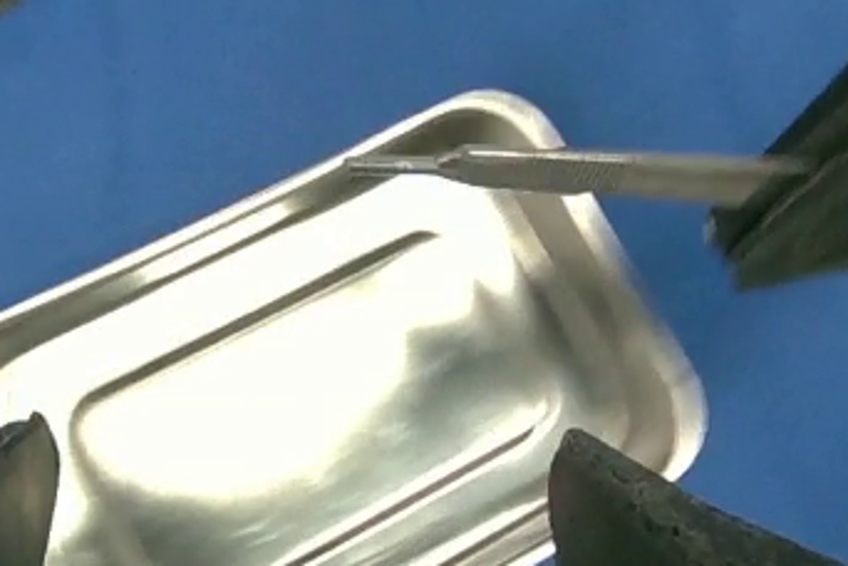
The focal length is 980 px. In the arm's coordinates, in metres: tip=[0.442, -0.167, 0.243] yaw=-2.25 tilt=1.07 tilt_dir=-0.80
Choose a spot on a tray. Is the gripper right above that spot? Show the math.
Tray: at (311, 400)
Going straight down, the gripper lands at: (181, 475)
Gap right in the image: about 0.049 m
Gap up in the image: about 0.029 m
Image right, in the arm's axes = (cos(yaw), sin(yaw)) = (cos(-2.25), sin(-2.25)) = (-0.628, -0.778)
Image up, in the arm's axes = (-sin(yaw), cos(yaw)) = (0.778, -0.628)
Move = gap right * image right + gap up * image up = 0.049 * (-0.628, -0.778) + 0.029 * (0.778, -0.628) = (-0.008, -0.056) m
Goal = tip + move = (0.442, -0.167) + (-0.008, -0.056) = (0.434, -0.223) m
Distance to move = sqrt((-0.008)^2 + (-0.056)^2) = 0.057 m
Lined up (within 0.02 m)? 0.057 >= 0.02, so no
